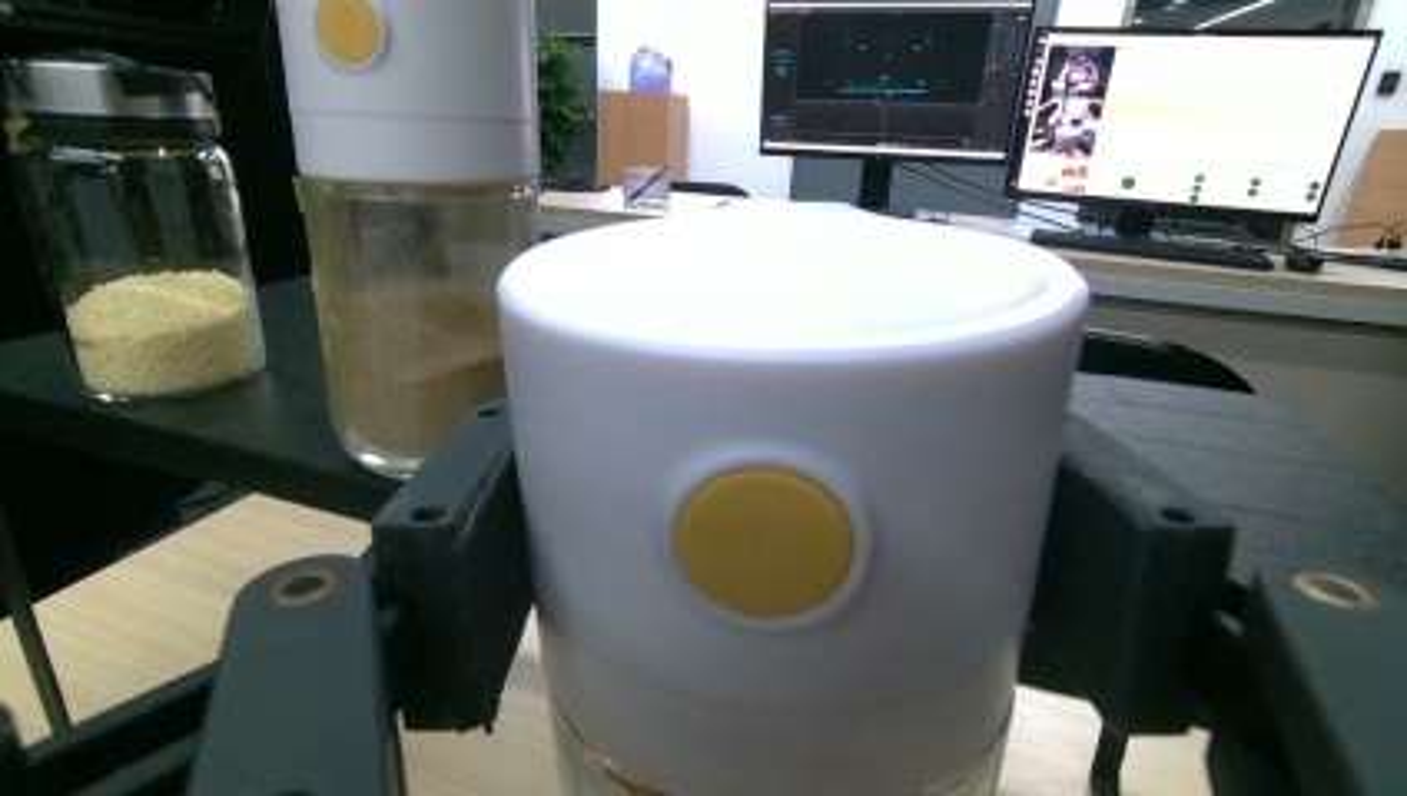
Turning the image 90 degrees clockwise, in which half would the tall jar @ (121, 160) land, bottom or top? top
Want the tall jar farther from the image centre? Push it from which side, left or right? right
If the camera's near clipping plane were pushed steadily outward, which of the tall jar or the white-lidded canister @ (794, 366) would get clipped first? the white-lidded canister
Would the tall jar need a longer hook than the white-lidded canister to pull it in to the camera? yes
